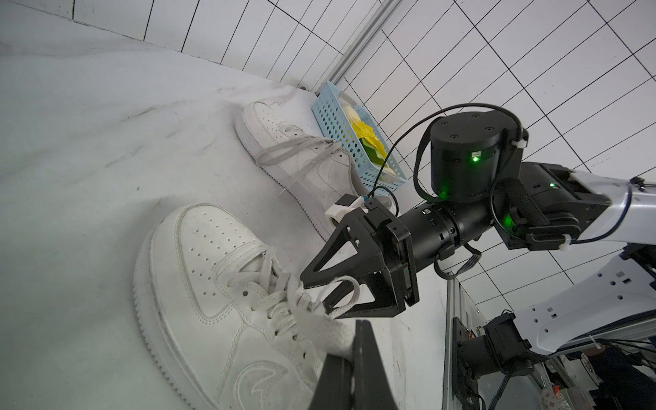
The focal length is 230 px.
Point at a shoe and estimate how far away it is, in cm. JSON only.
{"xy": [308, 163], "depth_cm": 33.9}
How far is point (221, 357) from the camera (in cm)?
15.1
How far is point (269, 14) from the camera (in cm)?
44.4
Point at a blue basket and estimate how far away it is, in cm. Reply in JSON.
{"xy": [336, 127], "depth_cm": 56.3}
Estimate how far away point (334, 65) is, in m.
0.70
